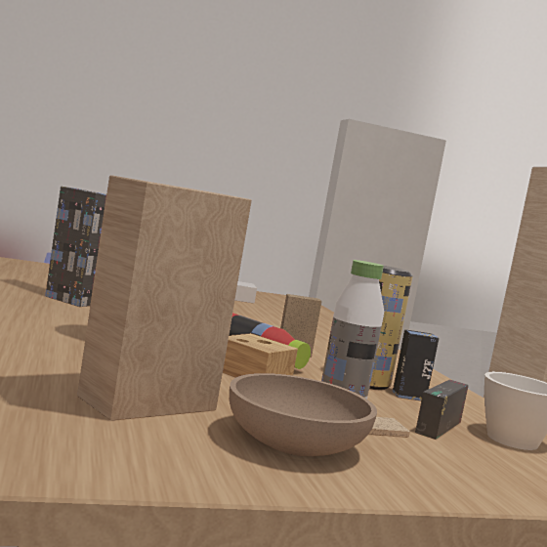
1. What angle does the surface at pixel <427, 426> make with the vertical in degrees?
0
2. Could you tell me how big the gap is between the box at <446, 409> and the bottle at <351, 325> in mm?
57
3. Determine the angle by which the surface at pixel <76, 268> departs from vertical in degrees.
0
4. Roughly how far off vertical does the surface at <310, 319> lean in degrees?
0
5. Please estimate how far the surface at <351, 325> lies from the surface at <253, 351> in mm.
109
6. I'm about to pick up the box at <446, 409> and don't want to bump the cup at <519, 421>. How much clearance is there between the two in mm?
17
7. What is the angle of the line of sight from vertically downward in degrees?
84
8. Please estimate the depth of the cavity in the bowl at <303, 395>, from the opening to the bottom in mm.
36
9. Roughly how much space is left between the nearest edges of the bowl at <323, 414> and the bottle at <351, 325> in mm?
60
